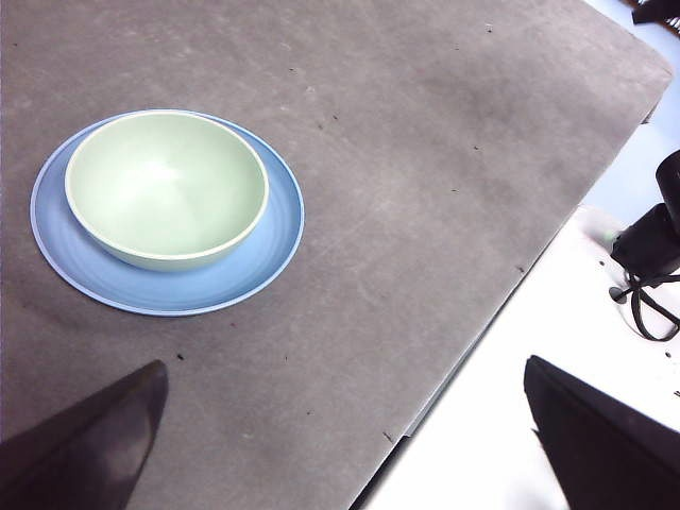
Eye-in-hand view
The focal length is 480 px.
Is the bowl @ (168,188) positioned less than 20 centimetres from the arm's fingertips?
No
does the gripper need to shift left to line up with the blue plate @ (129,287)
Yes
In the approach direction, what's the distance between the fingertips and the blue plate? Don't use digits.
Twenty-two centimetres
